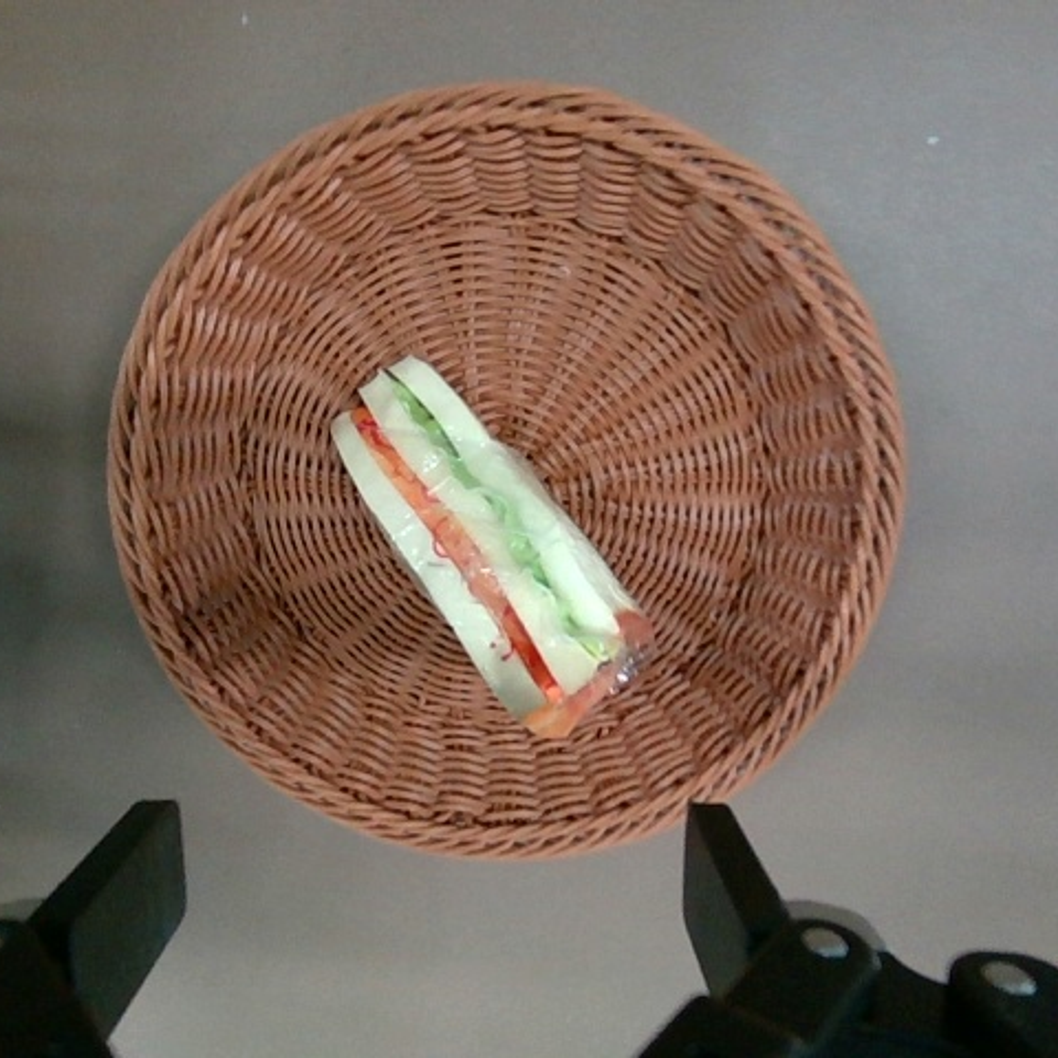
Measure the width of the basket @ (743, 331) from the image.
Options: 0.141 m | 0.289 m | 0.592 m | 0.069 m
0.289 m

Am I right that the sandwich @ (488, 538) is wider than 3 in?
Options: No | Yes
No

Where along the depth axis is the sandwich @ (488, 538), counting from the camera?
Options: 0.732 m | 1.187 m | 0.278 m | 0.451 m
0.278 m

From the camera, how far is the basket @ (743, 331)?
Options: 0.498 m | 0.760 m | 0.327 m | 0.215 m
0.327 m

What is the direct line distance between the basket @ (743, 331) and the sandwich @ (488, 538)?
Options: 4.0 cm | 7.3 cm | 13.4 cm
13.4 cm

